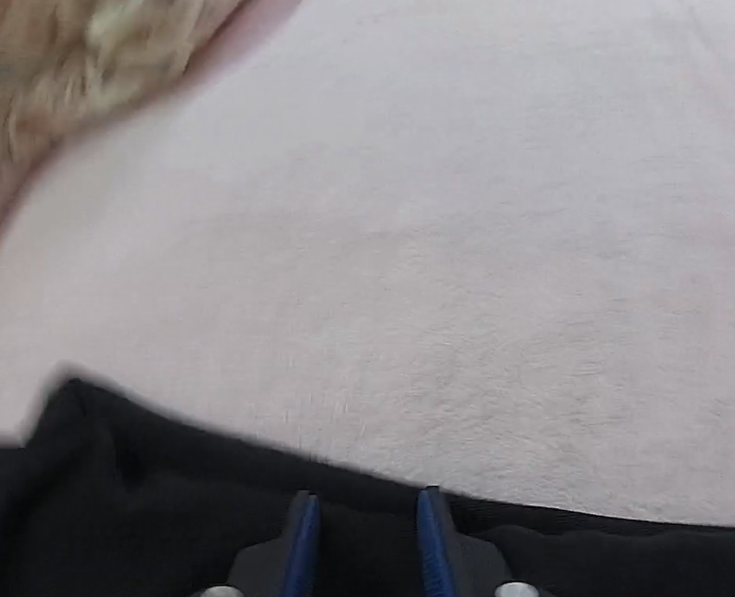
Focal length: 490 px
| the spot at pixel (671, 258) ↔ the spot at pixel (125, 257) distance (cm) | 27.9 |
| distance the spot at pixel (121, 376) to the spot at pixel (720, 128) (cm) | 27.7 |
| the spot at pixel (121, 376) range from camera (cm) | 21.1 |
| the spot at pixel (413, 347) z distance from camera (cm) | 14.6 |
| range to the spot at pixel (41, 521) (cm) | 18.1 |
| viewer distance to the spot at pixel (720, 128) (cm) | 13.9 |
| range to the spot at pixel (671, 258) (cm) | 12.4 |
